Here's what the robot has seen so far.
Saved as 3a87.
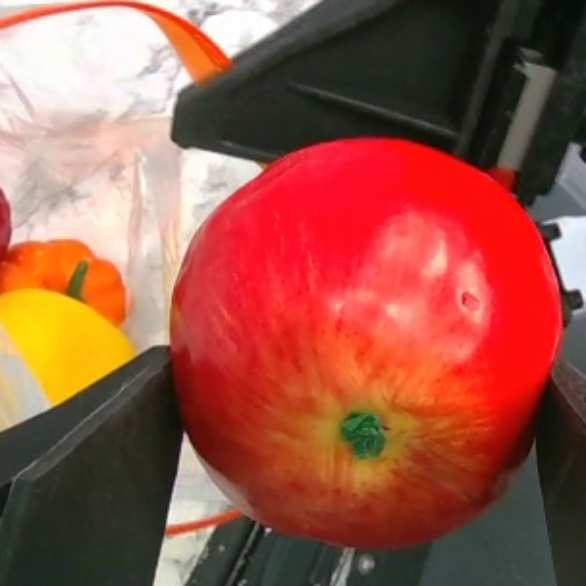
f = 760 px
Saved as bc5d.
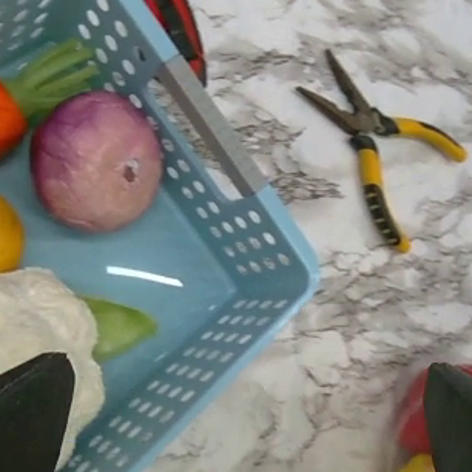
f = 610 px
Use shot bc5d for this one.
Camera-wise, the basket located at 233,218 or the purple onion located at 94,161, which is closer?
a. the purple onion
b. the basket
a
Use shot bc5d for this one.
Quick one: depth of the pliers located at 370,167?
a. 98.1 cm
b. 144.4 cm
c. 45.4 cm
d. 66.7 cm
c
